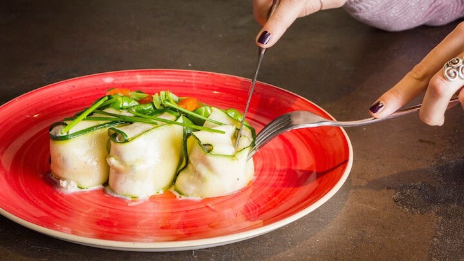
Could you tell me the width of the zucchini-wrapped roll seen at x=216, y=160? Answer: 5.6 centimetres
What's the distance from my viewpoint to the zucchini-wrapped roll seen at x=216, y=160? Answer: 63.6 centimetres
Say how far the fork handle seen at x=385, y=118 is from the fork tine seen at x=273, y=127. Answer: 8.6 centimetres
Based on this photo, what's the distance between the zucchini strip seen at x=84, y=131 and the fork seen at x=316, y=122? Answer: 17.6 centimetres
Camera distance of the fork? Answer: 65.4 centimetres
